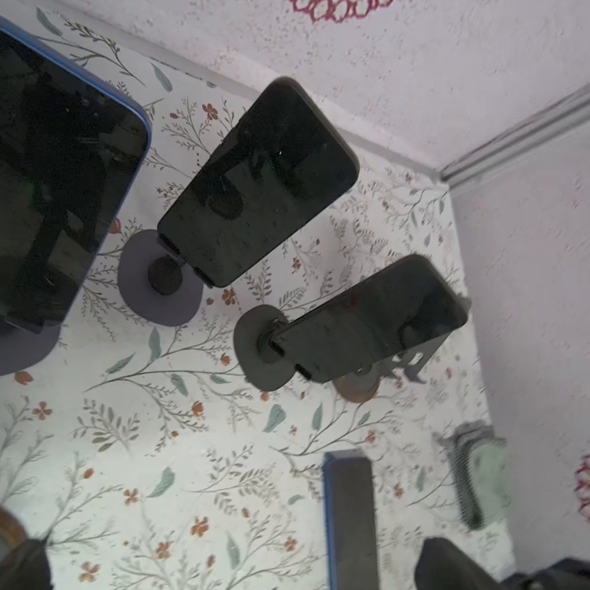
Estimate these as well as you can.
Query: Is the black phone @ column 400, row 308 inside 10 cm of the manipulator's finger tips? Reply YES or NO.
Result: NO
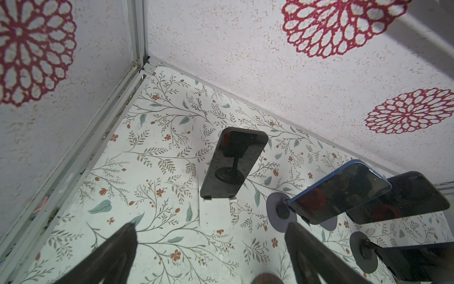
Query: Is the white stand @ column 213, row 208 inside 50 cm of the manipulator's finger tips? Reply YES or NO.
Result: YES
